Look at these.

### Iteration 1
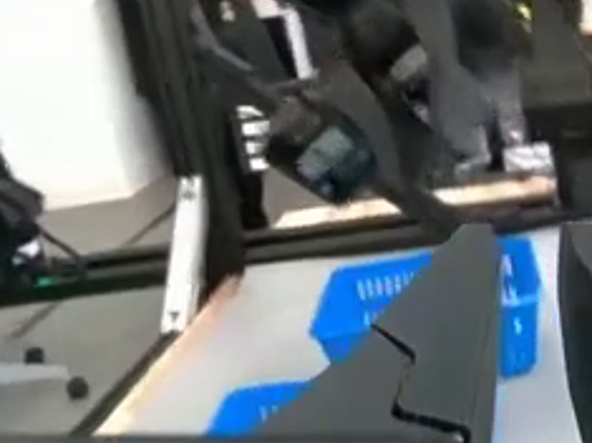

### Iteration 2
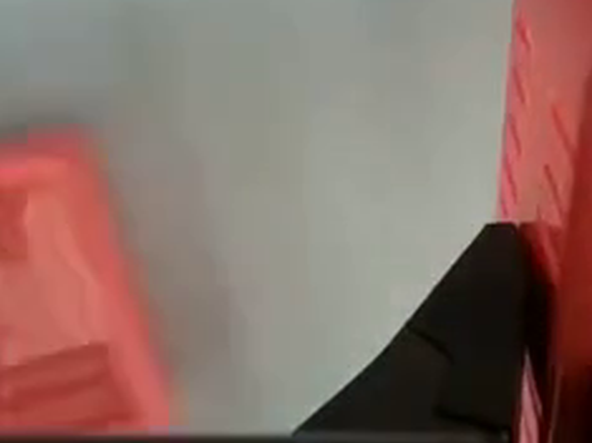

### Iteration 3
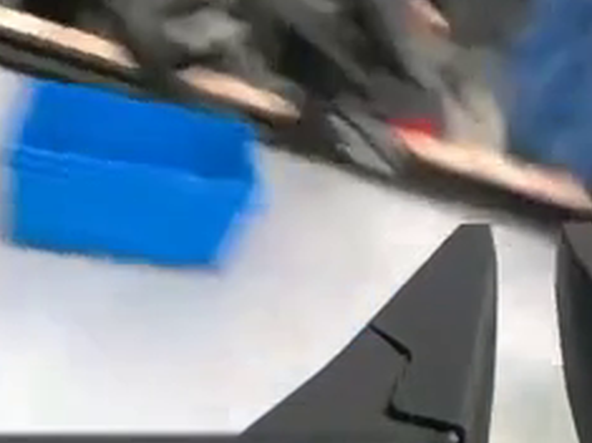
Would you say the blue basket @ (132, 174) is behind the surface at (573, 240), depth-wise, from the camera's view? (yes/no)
Yes.
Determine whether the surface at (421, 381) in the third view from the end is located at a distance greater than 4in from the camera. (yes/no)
No.
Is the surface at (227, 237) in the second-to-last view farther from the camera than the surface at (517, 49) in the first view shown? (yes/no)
No.
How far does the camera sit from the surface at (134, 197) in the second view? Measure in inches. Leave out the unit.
9.7
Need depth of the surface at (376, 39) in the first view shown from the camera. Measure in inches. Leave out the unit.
13.8
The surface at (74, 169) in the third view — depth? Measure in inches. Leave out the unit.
20.6
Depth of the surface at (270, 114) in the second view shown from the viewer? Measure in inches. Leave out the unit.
9.3
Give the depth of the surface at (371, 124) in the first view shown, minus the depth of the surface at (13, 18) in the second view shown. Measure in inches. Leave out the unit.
4.5
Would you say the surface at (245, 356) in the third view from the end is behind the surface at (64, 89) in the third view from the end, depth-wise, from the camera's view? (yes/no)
No.
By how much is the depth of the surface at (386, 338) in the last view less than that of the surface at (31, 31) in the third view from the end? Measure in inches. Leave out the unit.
155.3
